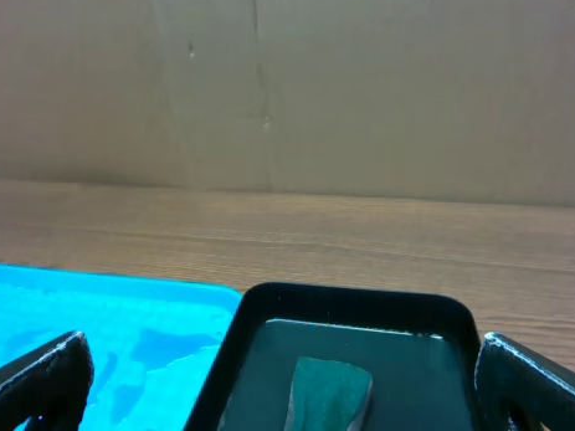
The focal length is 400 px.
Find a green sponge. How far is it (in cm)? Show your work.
Position in the image: (330, 383)
Endpoints: (291, 392), (366, 404)
Apparent size = √((366 − 291)² + (404 − 392)²) = 76 px
True size ≈ 5.0 cm
Distance from the camera = focal length × true size / apparent size = 400 × 5.0 / 76 = 26.3 cm
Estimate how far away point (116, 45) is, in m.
0.600
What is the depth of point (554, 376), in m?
0.070
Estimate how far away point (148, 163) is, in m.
0.691
